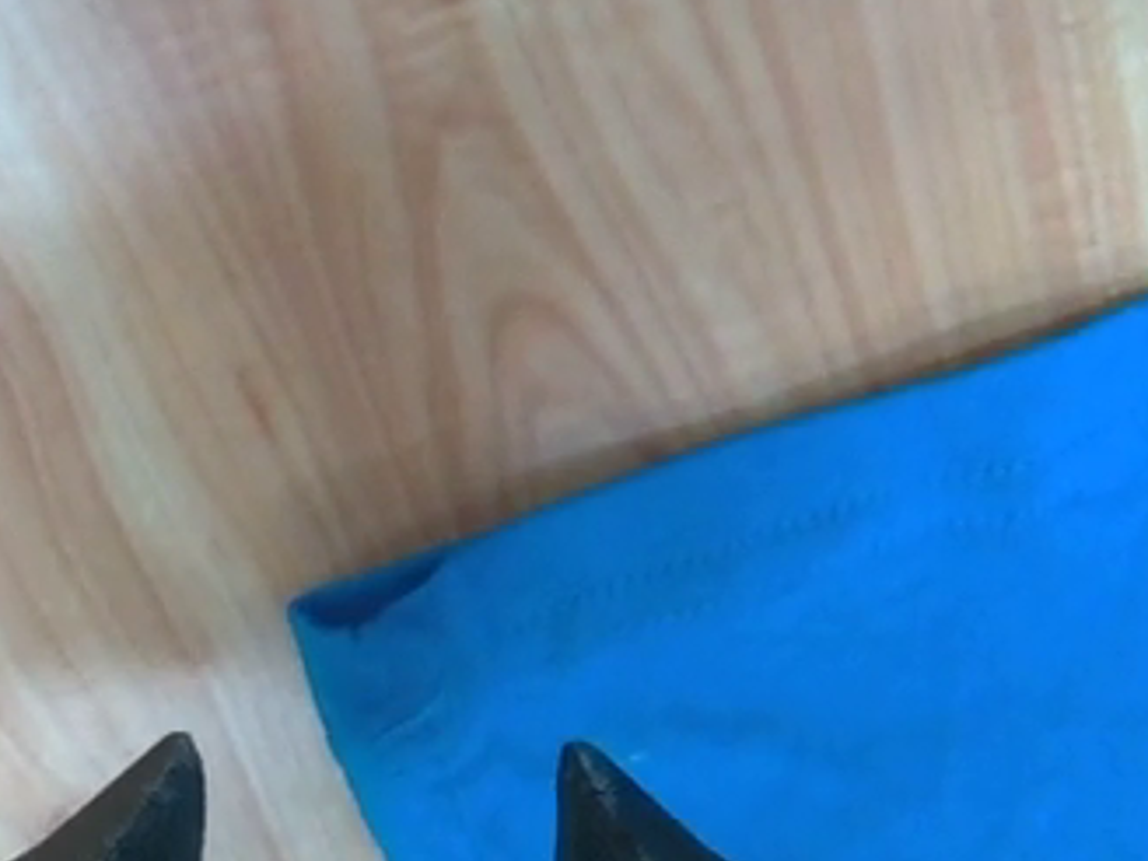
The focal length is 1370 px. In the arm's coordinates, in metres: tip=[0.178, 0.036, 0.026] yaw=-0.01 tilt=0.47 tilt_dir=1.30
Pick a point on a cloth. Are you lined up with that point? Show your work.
Cloth: at (1055, 656)
Where the gripper would land: (355, 712)
Gap right in the picture ≈ 0.091 m
Gap up in the picture ≈ 0.002 m
Picture right, in the arm's axes = (cos(yaw), sin(yaw)) = (cos(-0.01), sin(-0.01)) = (1.000, -0.010)
Picture up, in the arm's axes = (-sin(yaw), cos(yaw)) = (0.010, 1.000)
Move = gap right × picture right + gap up × picture up = 0.091 × (1.000, -0.010) + 0.002 × (0.010, 1.000) = (0.091, 0.001) m
New position = tip + move = (0.178, 0.036) + (0.091, 0.001) = (0.269, 0.037) m
Distance to move = √(0.091² + 0.001²) = 0.091 m
Lined up (within 0.02 m)? 0.091 ≥ 0.02, so no
